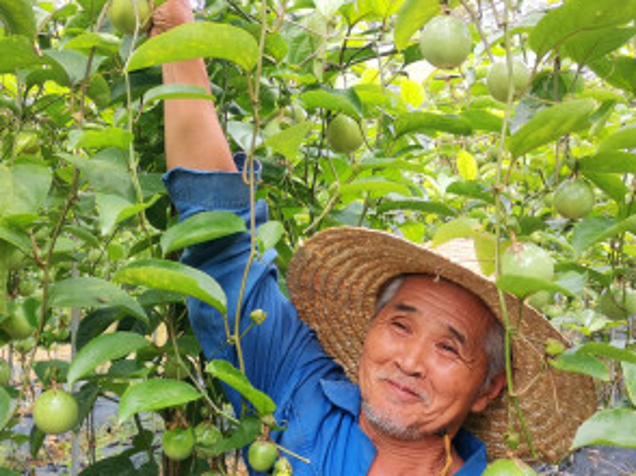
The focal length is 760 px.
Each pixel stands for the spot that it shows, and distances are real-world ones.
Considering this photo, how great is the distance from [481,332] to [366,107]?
55cm

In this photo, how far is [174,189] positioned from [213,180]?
68 millimetres

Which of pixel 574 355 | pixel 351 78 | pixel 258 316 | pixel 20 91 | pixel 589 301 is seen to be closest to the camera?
pixel 574 355

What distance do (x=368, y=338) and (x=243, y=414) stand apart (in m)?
0.27

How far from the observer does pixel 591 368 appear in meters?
0.97

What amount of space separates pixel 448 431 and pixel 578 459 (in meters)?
4.39

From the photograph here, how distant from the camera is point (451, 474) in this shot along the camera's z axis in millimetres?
1333

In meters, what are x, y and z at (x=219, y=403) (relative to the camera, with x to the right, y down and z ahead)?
(-0.18, 0.30, 1.33)

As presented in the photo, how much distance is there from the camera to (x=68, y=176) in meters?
1.56

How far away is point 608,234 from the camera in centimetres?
119

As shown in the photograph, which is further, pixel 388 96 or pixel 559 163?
pixel 388 96

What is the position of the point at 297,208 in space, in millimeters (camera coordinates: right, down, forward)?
(-50, -64, 1693)

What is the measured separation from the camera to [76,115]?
4.05ft

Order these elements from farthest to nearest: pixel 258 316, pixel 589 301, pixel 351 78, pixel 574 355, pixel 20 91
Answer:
1. pixel 589 301
2. pixel 351 78
3. pixel 20 91
4. pixel 258 316
5. pixel 574 355

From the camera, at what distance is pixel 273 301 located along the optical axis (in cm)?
139

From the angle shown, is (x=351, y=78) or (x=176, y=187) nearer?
(x=176, y=187)

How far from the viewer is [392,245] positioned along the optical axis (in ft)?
4.18

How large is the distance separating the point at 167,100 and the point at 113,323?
0.47m

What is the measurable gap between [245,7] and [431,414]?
718 millimetres

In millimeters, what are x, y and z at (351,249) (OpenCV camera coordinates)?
(55, 22, 1352)

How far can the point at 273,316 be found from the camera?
55.4 inches

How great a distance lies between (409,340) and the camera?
131 centimetres

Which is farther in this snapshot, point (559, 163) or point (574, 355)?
point (559, 163)
